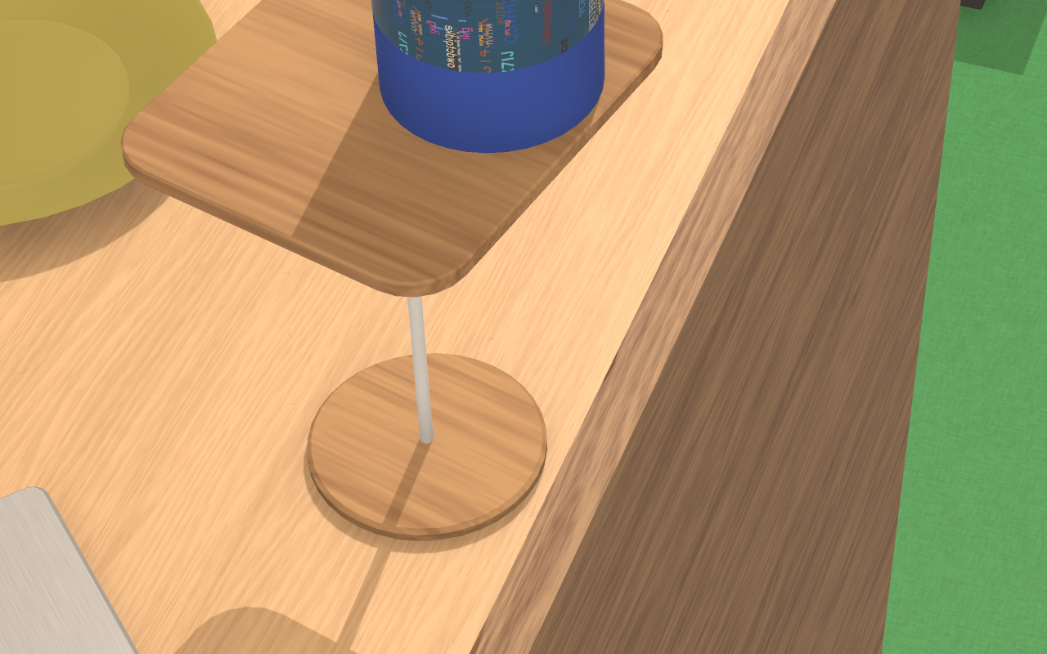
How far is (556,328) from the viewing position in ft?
3.955

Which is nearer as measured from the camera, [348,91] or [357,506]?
[348,91]

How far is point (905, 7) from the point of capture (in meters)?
1.356

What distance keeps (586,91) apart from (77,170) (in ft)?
1.291

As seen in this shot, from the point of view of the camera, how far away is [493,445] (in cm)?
114.6

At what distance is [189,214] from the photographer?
1266mm

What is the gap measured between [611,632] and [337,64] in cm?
25.5

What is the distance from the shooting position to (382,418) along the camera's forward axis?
1.159 meters

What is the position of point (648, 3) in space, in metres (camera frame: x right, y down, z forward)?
(0.067, -0.172, 1.367)

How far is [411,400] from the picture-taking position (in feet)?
3.826

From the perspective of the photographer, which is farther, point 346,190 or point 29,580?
point 29,580

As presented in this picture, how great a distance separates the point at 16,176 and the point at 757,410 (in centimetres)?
38.7

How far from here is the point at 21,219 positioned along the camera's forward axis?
123.5 centimetres

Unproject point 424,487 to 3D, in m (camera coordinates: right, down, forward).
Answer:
(-0.044, 0.071, 1.130)

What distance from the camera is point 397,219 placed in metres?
0.946

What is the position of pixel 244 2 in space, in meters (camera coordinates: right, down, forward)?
(-0.150, -0.175, 1.378)

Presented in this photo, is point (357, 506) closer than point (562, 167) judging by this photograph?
No

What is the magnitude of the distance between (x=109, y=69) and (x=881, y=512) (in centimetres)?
70.6

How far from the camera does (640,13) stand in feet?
3.357

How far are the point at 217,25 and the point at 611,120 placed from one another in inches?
8.78

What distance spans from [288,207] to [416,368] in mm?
177
